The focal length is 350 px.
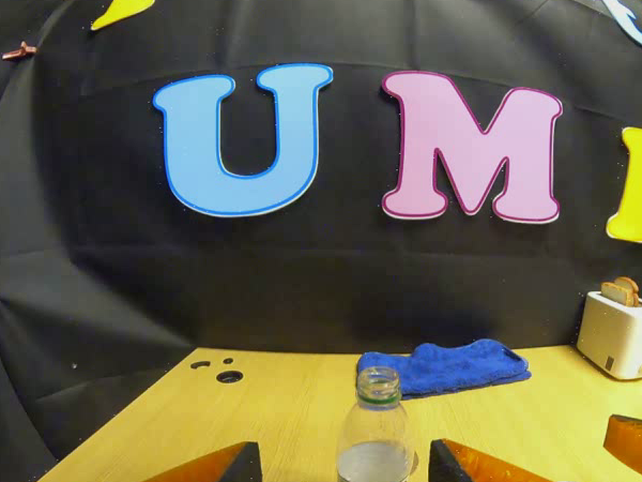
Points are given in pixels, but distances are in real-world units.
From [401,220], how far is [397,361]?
29.9cm

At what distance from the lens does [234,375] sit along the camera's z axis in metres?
0.586

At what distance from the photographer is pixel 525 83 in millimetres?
519

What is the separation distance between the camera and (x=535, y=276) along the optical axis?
0.597 m

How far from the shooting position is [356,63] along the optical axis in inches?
21.26

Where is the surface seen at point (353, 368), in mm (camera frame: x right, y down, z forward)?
(62, 277, 610)

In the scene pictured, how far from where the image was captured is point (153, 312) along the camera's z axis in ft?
2.146

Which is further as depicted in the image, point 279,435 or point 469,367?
point 469,367

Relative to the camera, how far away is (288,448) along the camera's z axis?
0.373m

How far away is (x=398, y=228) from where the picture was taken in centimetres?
59.4

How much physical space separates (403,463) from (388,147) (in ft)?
1.719

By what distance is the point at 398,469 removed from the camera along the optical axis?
0.193m

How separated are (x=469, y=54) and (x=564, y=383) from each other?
738mm

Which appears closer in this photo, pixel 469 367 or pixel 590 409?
pixel 590 409

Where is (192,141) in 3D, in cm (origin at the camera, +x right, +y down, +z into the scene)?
(-23.3, -21.1, 57.2)

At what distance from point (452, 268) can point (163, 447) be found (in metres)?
0.593

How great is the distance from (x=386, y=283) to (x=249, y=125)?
40.8cm

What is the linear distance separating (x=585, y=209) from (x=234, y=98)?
72.5cm

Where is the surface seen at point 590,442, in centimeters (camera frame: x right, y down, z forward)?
(38.8, 30.7, 28.8)

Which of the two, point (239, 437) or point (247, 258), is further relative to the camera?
point (247, 258)

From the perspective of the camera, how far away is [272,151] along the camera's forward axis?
1.880ft
